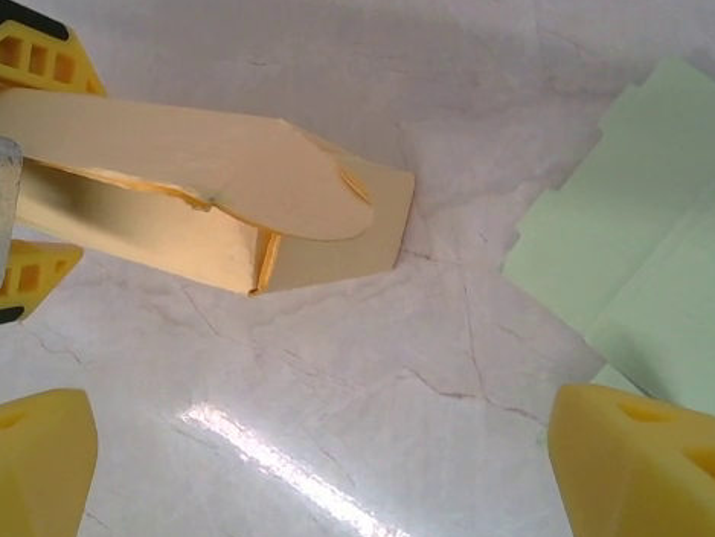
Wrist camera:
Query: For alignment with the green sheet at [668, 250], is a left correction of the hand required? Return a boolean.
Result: False
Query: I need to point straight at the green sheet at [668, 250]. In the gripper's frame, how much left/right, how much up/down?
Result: Right by 0.122 m / down by 0.036 m.
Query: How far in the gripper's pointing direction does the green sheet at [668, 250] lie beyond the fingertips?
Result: 0.109 m.
